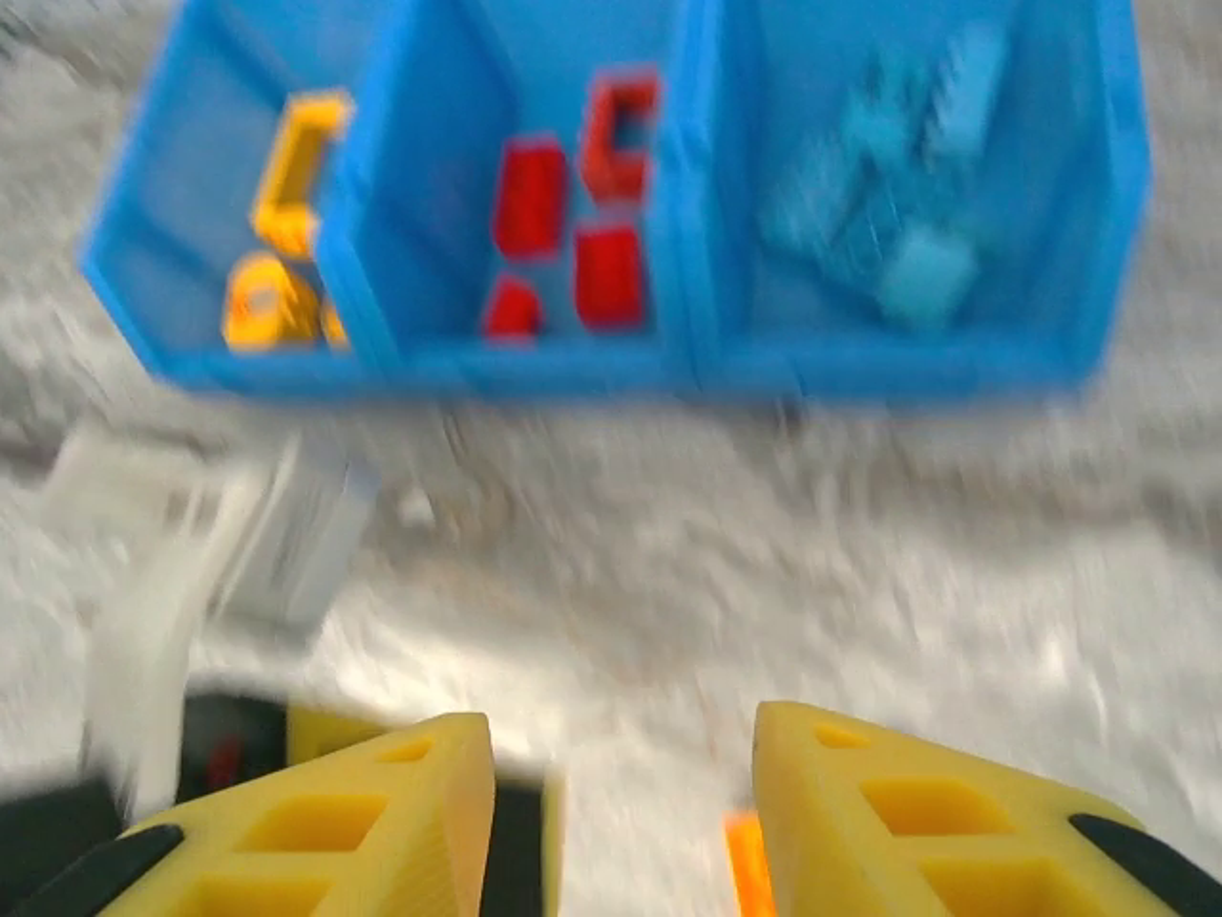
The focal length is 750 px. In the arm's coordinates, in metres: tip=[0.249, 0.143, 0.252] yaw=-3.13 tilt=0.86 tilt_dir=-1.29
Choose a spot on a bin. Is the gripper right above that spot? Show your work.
Bin: pixel (898, 363)
Going straight down, the gripper lands at: (793, 747)
Offset right in the picture ≈ 0.059 m
Offset up in the picture ≈ 0.138 m
Picture right, in the arm's axes = (cos(yaw), sin(yaw)) = (cos(-3.13), sin(-3.13)) = (-1.000, -0.012)
Picture up, in the arm's axes = (-sin(yaw), cos(yaw)) = (0.012, -1.000)
Move = offset right × picture right + offset up × picture up = 0.059 × (-1.000, -0.012) + 0.138 × (0.012, -1.000) = (-0.057, -0.139) m
Goal = tip + move = (0.249, 0.143) + (-0.057, -0.139) = (0.192, 0.004) m
Length of the move = √((-0.057)² + (-0.139)²) = 0.150 m
Lined up (within 0.02 m)? 0.150 ≥ 0.02, so no
